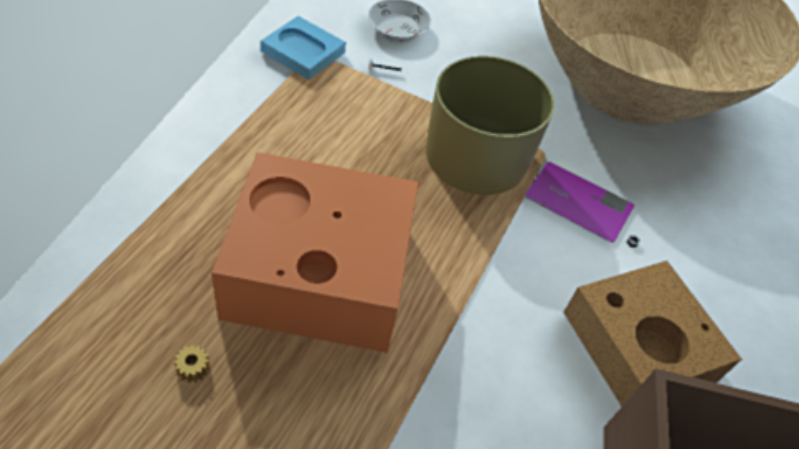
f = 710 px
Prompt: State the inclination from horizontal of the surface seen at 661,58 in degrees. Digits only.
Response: 0

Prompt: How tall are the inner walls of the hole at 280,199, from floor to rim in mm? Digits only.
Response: 7

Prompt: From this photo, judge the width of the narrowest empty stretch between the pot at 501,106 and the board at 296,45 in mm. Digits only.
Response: 132

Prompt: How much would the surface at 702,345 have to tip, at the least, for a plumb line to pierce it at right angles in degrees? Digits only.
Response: 0

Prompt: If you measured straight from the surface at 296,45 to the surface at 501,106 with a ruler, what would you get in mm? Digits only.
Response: 217

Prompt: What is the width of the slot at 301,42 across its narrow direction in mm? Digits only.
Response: 29

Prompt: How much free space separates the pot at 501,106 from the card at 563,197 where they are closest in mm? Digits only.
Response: 9

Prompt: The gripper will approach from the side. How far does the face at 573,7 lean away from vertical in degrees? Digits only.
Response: 35

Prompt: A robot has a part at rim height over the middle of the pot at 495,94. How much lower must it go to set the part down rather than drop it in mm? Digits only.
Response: 70

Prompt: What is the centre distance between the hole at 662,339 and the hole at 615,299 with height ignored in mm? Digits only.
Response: 42

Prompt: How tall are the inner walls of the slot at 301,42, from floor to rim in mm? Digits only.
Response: 6

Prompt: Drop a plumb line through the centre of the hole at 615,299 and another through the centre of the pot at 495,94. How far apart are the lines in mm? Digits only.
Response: 190

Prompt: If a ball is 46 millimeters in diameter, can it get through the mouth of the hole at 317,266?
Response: No.

